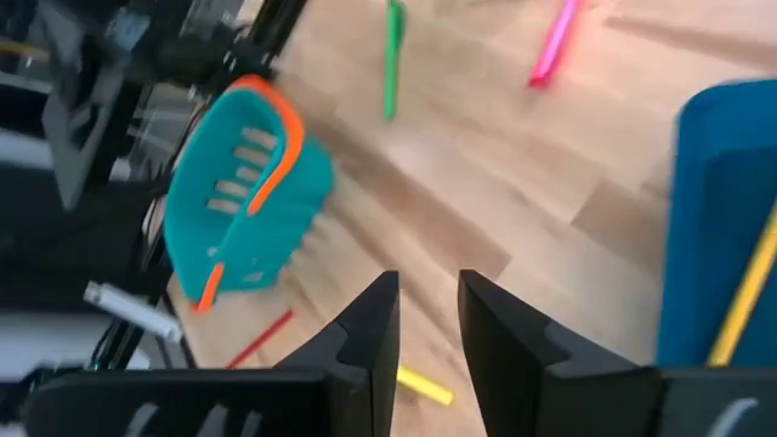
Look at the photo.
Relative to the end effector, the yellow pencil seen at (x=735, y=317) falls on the right.
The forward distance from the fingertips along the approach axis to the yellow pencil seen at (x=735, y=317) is 8.6cm.
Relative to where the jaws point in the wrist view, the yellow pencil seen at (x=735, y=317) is 7.0cm down.
